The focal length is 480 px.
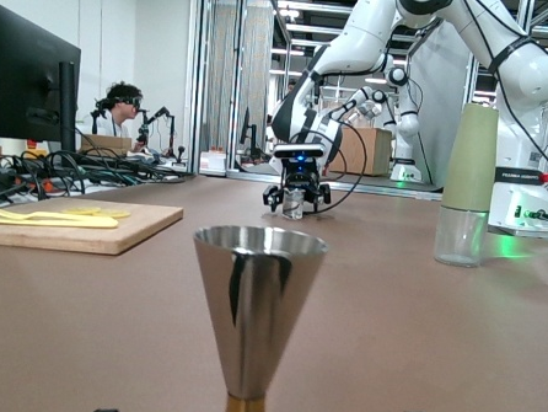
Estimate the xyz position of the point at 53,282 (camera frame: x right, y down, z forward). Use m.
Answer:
(-0.210, 0.073, 0.456)

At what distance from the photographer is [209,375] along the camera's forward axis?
294mm

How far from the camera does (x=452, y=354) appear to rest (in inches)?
13.97

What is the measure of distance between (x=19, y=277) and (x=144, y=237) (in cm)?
22.1

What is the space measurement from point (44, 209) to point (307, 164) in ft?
1.73

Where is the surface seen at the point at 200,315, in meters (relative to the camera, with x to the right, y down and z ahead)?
(-0.061, 0.093, 0.399)

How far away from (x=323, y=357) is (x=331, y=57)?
0.96m

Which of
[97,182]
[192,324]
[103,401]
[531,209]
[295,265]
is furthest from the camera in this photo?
[97,182]

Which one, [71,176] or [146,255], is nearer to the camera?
[146,255]

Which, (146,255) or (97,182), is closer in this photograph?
(146,255)

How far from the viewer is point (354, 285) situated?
0.53m

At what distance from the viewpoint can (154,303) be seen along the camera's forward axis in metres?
0.42

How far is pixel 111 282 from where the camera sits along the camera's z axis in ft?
1.54

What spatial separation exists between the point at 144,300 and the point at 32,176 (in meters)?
0.87

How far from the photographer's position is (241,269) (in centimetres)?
14.1

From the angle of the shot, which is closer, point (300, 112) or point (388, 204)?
point (300, 112)

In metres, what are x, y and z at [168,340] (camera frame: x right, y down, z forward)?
(-0.077, 0.098, 0.344)

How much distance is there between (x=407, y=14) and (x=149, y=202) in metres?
0.70

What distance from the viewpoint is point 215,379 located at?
289mm

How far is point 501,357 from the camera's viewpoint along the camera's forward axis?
14.03 inches

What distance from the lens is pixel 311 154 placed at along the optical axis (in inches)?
40.99

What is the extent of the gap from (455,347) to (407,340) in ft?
0.12

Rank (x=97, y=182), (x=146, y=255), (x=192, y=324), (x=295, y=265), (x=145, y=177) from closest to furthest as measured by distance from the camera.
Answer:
1. (x=295, y=265)
2. (x=192, y=324)
3. (x=146, y=255)
4. (x=97, y=182)
5. (x=145, y=177)
